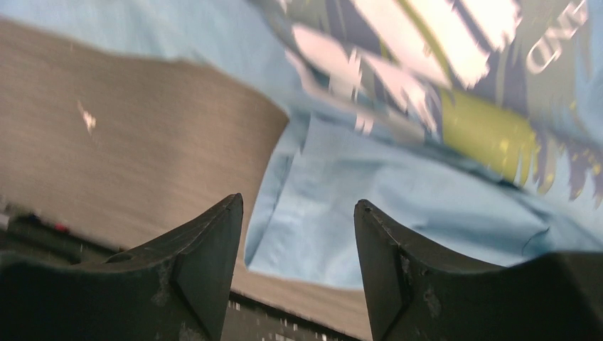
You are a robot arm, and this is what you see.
1. Between the surface at (116, 275) and the surface at (343, 256), which is at greater depth?
the surface at (343, 256)
2. What is the distance between the camera and the surface at (142, 211) in cm?
25.4 centimeters
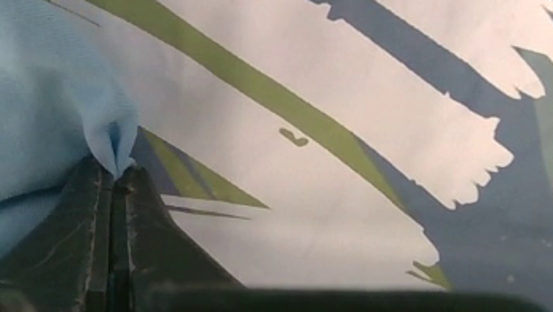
3. Between the surface at (445, 59) and the surface at (434, 308), which is at greater depth?
the surface at (445, 59)
4. What is the distance between the camera and the surface at (69, 212) in cm?
10.8 centimeters
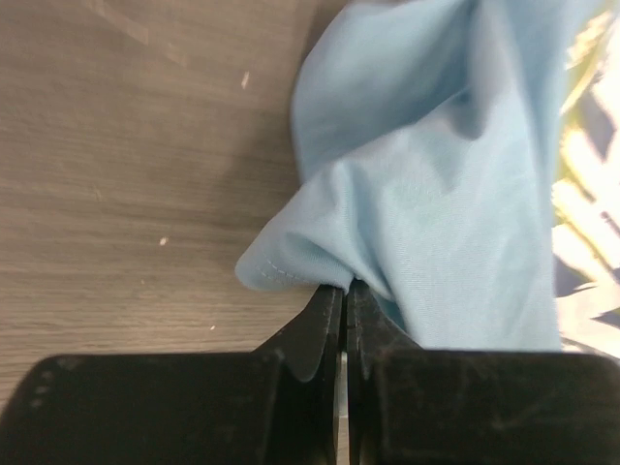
5. Between the surface at (340, 183) and the surface at (412, 110), which is at greater depth?
the surface at (412, 110)
6. What is the distance between the camera and the surface at (54, 212) in cm?
15.9 centimeters
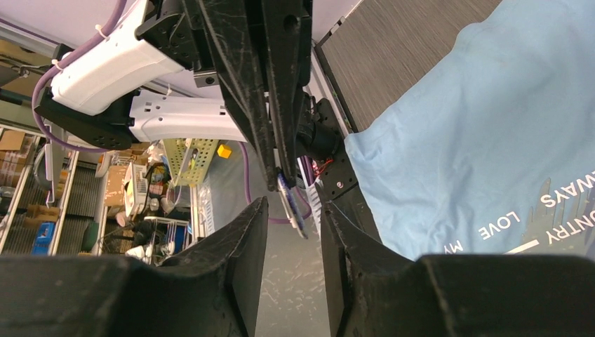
7. Between the surface at (135, 210) and the surface at (563, 26), which is at greater depth?
the surface at (135, 210)
8. What is the distance between the camera and the surface at (135, 175) in cm?
268.0 centimeters
